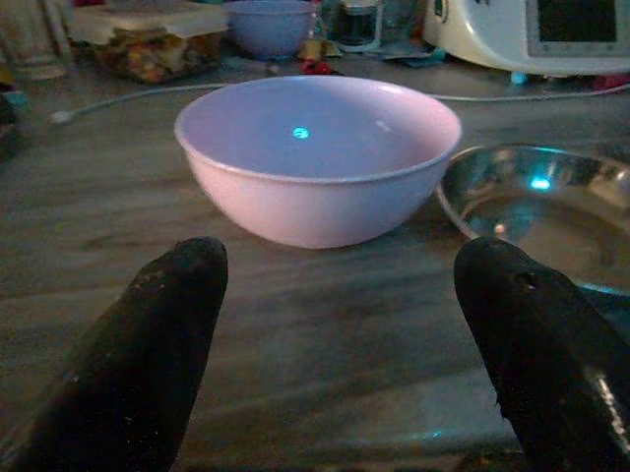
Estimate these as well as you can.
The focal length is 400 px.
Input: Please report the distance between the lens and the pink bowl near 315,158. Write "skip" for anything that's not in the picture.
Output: 24.9 cm
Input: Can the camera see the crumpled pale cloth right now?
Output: nope
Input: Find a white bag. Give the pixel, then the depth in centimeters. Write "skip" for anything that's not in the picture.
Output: skip
